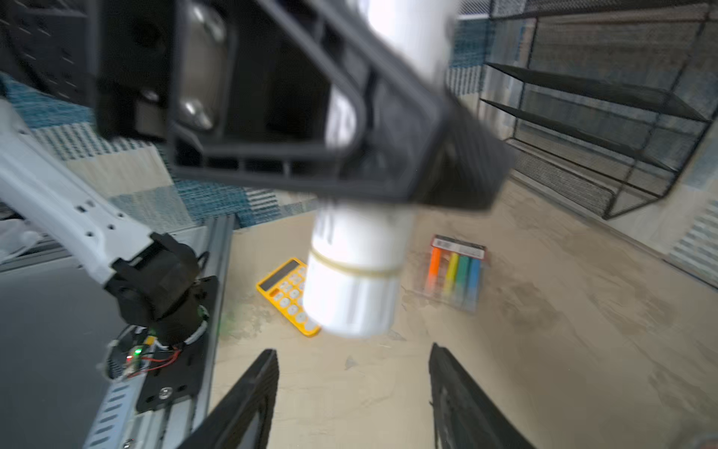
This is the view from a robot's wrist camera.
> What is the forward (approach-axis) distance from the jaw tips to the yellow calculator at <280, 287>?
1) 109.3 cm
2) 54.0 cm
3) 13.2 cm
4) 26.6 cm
4)
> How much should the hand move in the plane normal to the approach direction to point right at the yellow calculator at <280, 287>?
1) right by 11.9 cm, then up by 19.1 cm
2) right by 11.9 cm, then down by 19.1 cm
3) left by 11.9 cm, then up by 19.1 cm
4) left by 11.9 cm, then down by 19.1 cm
4)
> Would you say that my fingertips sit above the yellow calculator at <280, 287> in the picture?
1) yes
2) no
2)
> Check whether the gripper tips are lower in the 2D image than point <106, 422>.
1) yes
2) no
2)
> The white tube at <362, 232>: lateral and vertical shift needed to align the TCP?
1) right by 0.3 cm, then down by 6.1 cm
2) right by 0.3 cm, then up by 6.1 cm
2)
